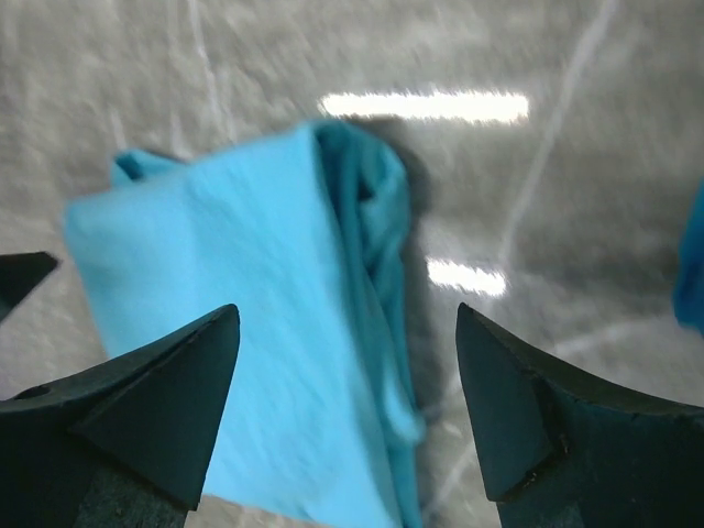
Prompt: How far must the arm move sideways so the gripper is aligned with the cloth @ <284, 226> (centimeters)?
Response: It comes to 2.9 cm to the left.

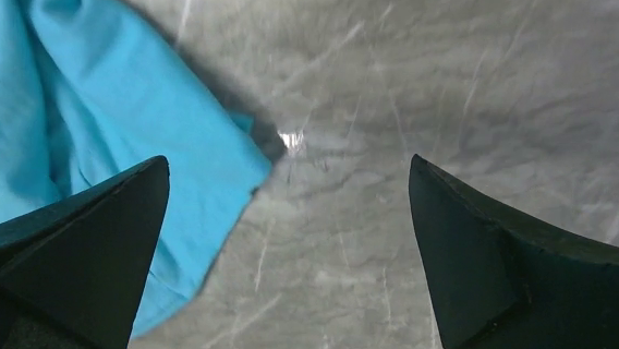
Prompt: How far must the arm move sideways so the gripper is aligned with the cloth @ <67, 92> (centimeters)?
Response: It comes to 12.0 cm to the left.

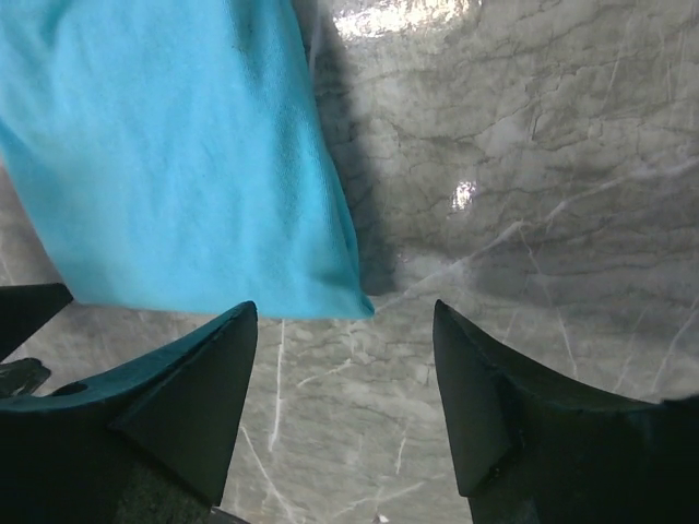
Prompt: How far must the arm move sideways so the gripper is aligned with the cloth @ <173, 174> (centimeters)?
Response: It comes to 7.7 cm to the left.

